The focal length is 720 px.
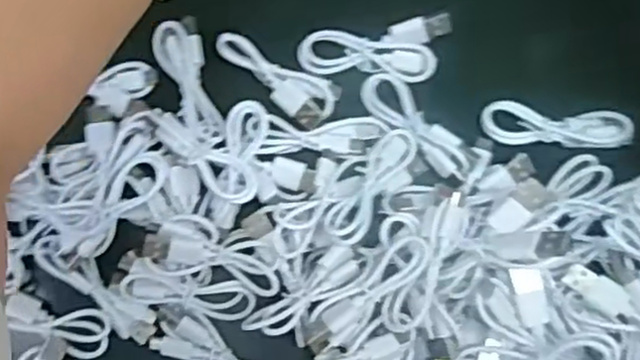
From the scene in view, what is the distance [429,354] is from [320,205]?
9.8 cm

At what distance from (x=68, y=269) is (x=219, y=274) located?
8.0cm

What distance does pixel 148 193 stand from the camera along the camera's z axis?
1.181 feet

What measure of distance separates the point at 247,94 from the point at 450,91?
0.11m

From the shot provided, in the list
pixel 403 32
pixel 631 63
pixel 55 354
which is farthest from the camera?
pixel 631 63

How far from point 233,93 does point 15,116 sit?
0.16 meters

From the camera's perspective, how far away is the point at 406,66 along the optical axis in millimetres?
401

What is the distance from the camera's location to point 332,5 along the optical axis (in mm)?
503

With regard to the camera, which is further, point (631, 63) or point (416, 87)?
point (631, 63)

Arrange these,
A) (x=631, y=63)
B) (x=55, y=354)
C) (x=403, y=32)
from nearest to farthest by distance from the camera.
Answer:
1. (x=55, y=354)
2. (x=403, y=32)
3. (x=631, y=63)

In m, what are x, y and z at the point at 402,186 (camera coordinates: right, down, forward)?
(0.041, 0.004, 0.385)

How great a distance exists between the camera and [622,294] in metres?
0.37

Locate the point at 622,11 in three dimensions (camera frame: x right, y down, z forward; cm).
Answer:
(17.2, -9.6, 47.3)

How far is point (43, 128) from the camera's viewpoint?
267 mm

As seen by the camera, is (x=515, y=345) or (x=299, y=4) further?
(x=299, y=4)

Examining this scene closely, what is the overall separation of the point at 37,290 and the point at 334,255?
0.555ft

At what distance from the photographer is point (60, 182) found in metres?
0.37

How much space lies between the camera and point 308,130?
15.35 inches

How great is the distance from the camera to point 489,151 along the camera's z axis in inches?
15.63

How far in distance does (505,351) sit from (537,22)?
0.740 ft

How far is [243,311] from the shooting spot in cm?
37.0

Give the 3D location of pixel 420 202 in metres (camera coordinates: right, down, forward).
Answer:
(0.048, 0.012, 0.371)
